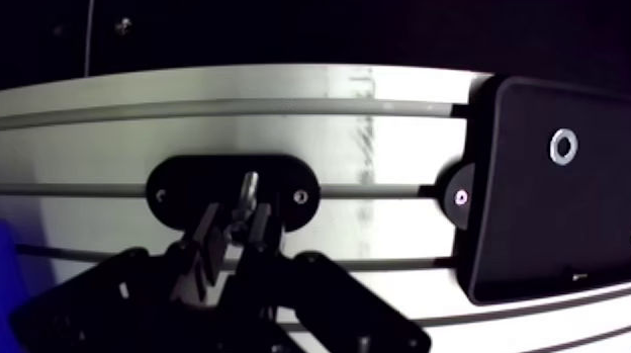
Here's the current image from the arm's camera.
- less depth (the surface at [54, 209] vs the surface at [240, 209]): surface at [240, 209]
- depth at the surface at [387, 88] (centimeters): 21.4
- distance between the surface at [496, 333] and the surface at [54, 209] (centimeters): 34.4
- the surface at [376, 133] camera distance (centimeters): 22.0
